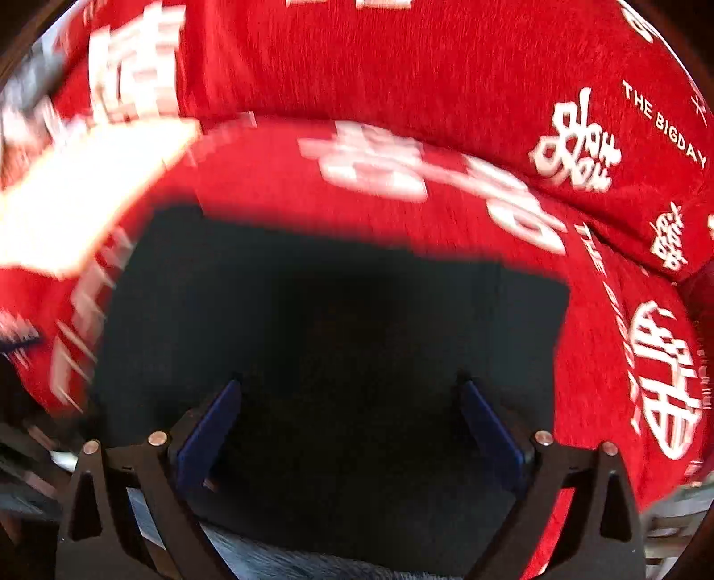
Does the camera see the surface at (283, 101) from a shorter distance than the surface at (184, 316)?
No.
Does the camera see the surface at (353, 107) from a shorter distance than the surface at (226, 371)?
No.
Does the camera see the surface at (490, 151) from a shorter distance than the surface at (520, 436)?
No.
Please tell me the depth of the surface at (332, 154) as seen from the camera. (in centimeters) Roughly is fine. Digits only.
30
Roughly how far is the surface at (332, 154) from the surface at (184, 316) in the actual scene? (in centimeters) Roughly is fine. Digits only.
26
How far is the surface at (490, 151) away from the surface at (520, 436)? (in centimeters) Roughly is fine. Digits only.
41
